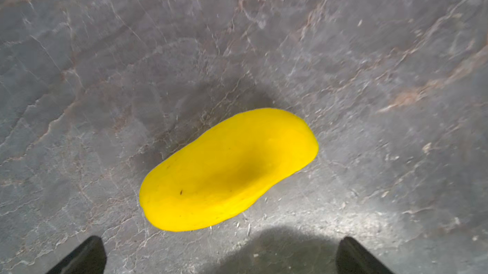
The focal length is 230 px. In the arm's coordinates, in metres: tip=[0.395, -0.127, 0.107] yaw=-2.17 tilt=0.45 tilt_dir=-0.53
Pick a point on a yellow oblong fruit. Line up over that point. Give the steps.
Yellow oblong fruit: pixel (211, 180)
Spot straight below the gripper: (218, 207)
Offset right in the image ≈ -0.004 m
Offset up in the image ≈ 0.015 m
Image right, in the arm's axes = (cos(yaw), sin(yaw)) = (cos(-2.17), sin(-2.17)) = (-0.564, -0.826)
Image up, in the arm's axes = (-sin(yaw), cos(yaw)) = (0.826, -0.564)
Move = offset right × image right + offset up × image up = -0.004 × (-0.564, -0.826) + 0.015 × (0.826, -0.564) = (0.015, -0.005) m
New position = tip + move = (0.395, -0.127) + (0.015, -0.005) = (0.410, -0.132) m
Length of the move = √(0.015² + (-0.005)²) = 0.016 m
Lined up already (within 0.02 m)? 0.016 < 0.02, so yes
